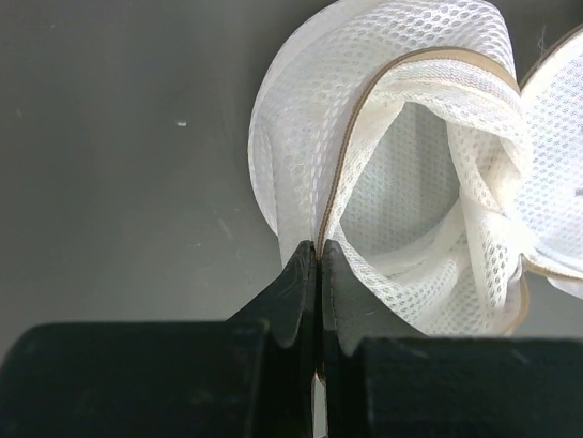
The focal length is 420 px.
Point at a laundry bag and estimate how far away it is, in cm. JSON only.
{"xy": [390, 148], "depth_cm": 23.1}
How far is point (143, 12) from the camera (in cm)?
18.6
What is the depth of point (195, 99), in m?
0.204
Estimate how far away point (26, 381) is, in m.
0.032
